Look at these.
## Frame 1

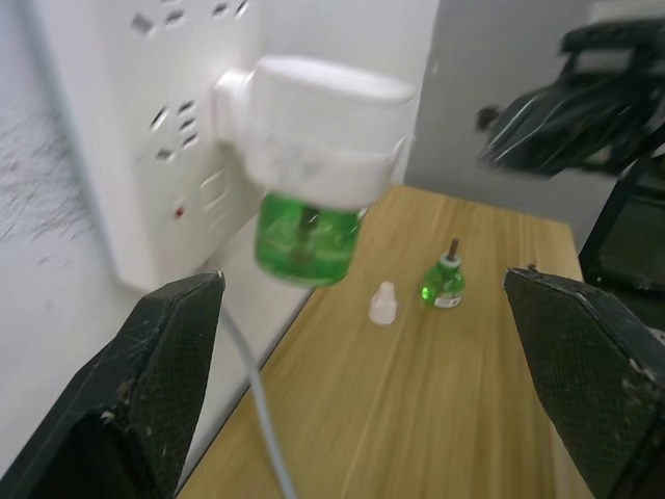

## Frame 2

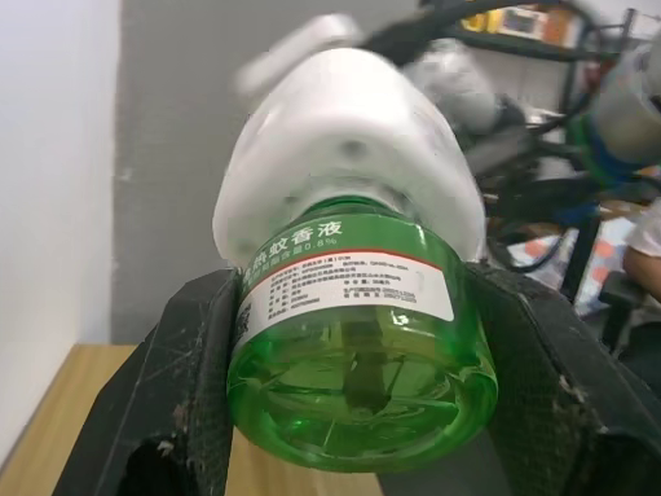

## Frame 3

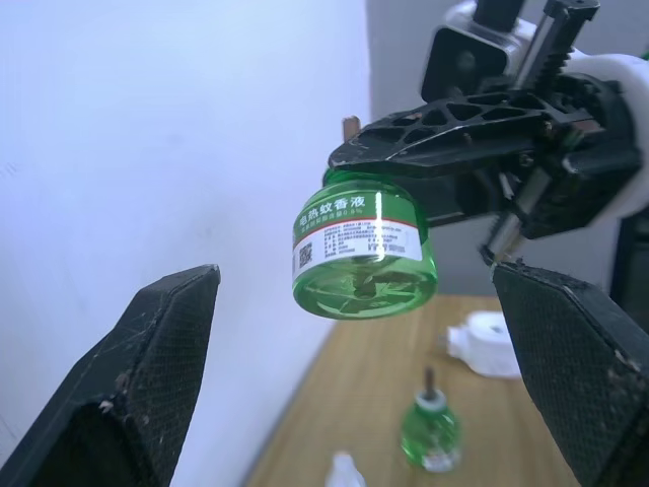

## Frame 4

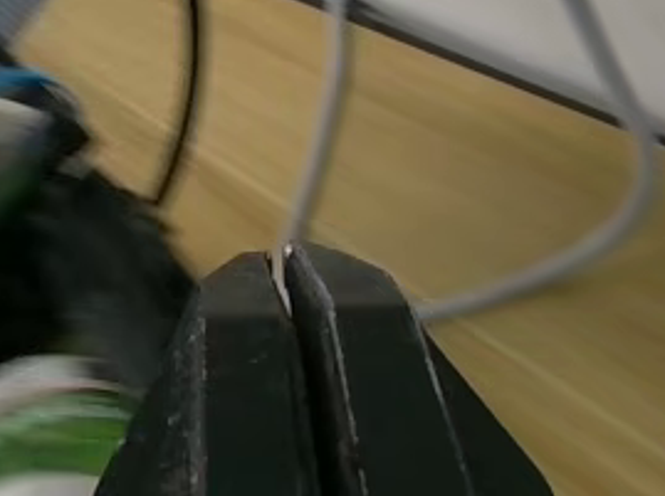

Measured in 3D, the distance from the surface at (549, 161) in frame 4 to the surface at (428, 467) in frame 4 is 0.352 m.
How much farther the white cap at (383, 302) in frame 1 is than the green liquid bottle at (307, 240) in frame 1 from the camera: 0.227 m.
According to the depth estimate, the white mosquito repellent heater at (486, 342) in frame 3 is 0.383 m from the camera.
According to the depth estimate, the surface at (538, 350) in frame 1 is 0.086 m from the camera.
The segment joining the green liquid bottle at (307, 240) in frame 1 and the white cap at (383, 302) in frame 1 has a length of 0.241 m.
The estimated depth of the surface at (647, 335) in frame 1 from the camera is 0.066 m.
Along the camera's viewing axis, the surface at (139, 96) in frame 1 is 0.128 m out.
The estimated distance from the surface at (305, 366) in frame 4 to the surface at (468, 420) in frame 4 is 0.013 m.
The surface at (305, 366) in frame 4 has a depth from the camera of 0.077 m.
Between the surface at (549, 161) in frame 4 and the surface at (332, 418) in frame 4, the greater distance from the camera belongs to the surface at (549, 161) in frame 4.
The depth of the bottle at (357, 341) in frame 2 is 0.067 m.
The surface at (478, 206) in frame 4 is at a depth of 0.416 m.
